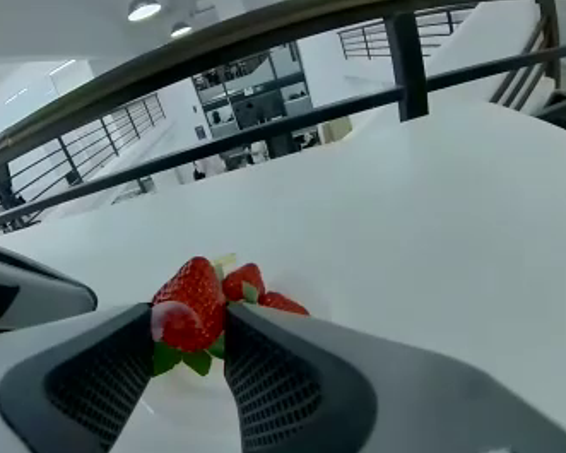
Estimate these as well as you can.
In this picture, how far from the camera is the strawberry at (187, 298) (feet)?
The strawberry at (187, 298) appears at a camera distance of 0.3 feet.
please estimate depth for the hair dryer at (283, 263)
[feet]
I can't see the hair dryer here.
